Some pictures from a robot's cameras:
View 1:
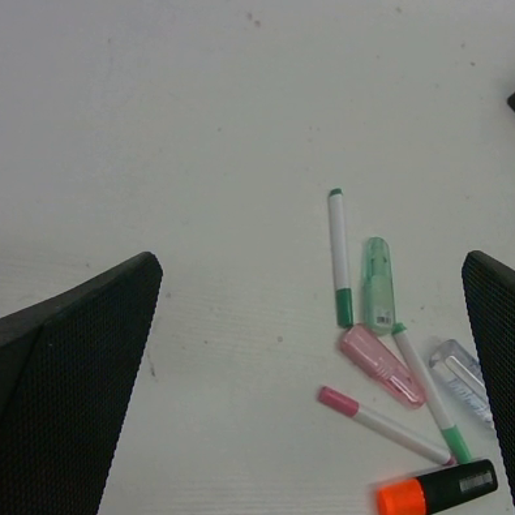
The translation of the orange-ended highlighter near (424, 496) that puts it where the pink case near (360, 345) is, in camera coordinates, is 4.6 cm to the left, 10.3 cm up and 3.5 cm forward.
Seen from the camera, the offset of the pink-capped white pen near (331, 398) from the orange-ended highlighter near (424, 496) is 6.9 cm to the left, 6.9 cm up and 1.3 cm forward.
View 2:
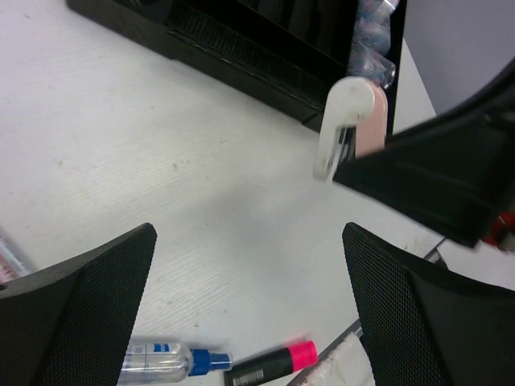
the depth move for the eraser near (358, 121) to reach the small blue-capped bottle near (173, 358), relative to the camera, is farther
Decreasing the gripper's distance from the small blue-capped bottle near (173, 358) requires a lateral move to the left.
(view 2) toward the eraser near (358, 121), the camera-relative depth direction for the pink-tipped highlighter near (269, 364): closer
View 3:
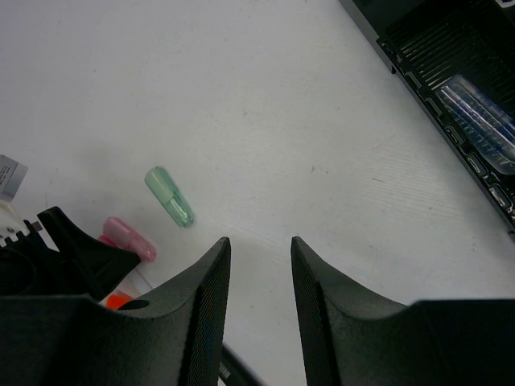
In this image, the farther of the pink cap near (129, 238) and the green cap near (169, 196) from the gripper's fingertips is the pink cap.
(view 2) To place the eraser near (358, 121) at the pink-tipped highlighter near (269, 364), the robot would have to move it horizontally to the left in the image.
